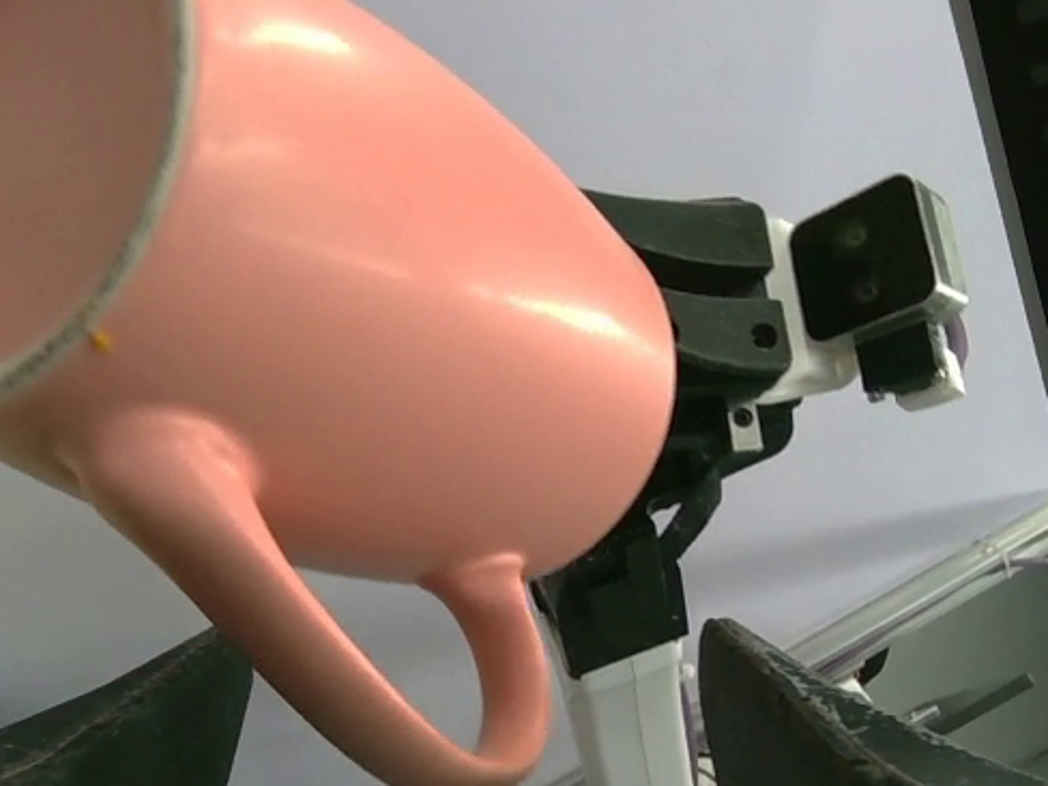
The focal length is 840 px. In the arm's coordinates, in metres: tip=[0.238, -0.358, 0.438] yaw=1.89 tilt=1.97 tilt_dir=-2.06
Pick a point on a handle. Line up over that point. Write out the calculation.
Handle: at (168, 477)
Going straight down, the gripper lands at: (473, 637)
Gap right in the image ≈ -0.037 m
Gap up in the image ≈ -0.061 m (measured in the arm's xy plane; from this camera angle, the point appears above the landing spot)
Image right, in the arm's axes = (cos(yaw), sin(yaw)) = (cos(1.89), sin(1.89)) = (-0.314, 0.949)
Image up, in the arm's axes = (-sin(yaw), cos(yaw)) = (-0.949, -0.314)
Move = gap right * image right + gap up * image up = -0.037 * (-0.314, 0.949) + (-0.061) * (-0.949, -0.314) = (0.070, -0.016) m
Goal = tip + move = (0.238, -0.358) + (0.070, -0.016) = (0.308, -0.374) m
Length of the move = sqrt(0.070^2 + (-0.016)^2) = 0.072 m
Lined up already (within 0.02 m)? 0.072 >= 0.02, so no
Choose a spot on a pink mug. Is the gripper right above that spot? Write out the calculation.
Pink mug: at (200, 252)
Going straight down, the gripper lands at: (473, 637)
Gap right in the image ≈ -0.053 m
Gap up in the image ≈ -0.068 m (measured in the arm's xy plane; from this camera angle, the point appears above the landing spot)
Image right, in the arm's axes = (cos(yaw), sin(yaw)) = (cos(1.89), sin(1.89)) = (-0.314, 0.949)
Image up, in the arm's axes = (-sin(yaw), cos(yaw)) = (-0.949, -0.314)
Move = gap right * image right + gap up * image up = -0.053 * (-0.314, 0.949) + (-0.068) * (-0.949, -0.314) = (0.081, -0.029) m
Goal = tip + move = (0.238, -0.358) + (0.081, -0.029) = (0.319, -0.387) m
Length of the move = sqrt(0.081^2 + (-0.029)^2) = 0.086 m
Lined up (within 0.02 m)? 0.086 >= 0.02, so no
